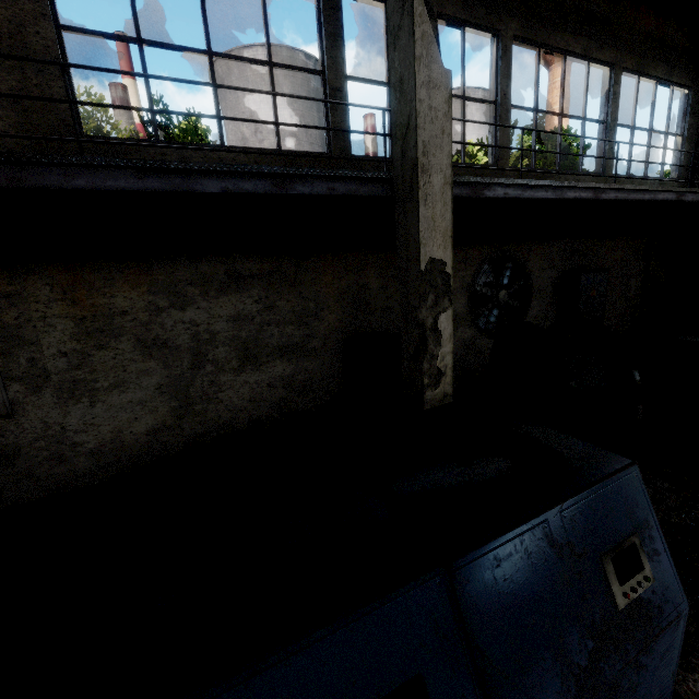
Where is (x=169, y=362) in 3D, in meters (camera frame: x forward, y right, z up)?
(5.68, -2.92, -0.20)

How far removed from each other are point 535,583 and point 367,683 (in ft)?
3.01

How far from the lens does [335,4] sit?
230 inches

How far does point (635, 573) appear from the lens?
1.84 metres

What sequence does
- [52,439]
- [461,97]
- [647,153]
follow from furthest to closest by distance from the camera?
[647,153] > [461,97] > [52,439]

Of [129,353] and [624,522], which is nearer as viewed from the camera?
[624,522]

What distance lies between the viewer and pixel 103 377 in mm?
5309

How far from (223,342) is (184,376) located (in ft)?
2.74

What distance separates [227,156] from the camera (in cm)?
552

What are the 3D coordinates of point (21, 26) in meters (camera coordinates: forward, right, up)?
(4.29, -4.03, 3.96)

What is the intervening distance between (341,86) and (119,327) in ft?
17.9

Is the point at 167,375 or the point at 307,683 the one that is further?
the point at 167,375

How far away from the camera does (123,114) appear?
2509 inches

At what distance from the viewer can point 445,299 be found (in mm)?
4203

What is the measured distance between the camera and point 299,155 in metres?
3.62

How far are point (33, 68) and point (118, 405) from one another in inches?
180

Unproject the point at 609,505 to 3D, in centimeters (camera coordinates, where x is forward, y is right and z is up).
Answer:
(192, 143, -86)

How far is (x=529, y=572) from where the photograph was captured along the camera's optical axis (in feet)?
5.34

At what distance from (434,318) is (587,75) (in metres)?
9.40

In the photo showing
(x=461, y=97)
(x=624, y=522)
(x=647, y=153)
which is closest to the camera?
(x=624, y=522)

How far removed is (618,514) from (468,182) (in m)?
4.18

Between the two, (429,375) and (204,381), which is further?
(204,381)

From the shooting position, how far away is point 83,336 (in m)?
5.11
